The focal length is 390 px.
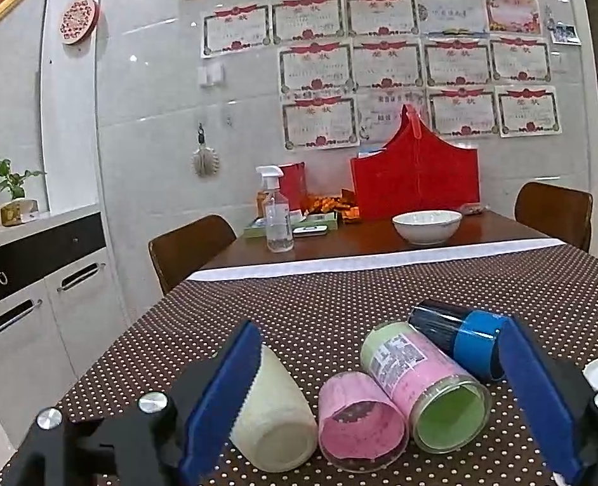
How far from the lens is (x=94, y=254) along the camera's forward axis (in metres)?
1.503

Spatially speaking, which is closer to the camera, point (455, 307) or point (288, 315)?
point (455, 307)

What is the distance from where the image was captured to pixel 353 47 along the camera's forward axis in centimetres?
132.2

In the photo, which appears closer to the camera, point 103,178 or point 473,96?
point 473,96

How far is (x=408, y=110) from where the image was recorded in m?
1.207

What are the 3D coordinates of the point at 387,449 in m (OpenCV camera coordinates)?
(0.062, 0.162, 0.270)

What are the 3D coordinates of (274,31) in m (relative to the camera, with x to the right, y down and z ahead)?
(-0.124, -0.797, 1.343)

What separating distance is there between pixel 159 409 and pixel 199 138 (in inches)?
59.37

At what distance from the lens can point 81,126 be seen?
1.505 m

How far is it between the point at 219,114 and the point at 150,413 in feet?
4.891

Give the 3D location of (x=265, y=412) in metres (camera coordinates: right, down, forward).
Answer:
(-0.028, 0.122, 0.266)

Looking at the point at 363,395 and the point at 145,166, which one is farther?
the point at 145,166

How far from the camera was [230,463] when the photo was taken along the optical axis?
0.293 m

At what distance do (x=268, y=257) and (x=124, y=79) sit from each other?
3.644 feet

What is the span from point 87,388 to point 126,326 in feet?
4.458

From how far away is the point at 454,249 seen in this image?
793 mm

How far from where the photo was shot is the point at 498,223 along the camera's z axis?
0.970 meters

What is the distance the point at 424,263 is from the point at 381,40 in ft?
3.227

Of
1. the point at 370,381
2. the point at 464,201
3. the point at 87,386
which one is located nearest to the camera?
the point at 370,381

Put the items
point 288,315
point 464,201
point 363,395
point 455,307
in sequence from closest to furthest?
1. point 363,395
2. point 455,307
3. point 288,315
4. point 464,201

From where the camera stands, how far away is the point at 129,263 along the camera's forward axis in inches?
64.17

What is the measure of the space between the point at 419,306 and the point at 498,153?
3.927ft

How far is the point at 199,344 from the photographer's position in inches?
20.64
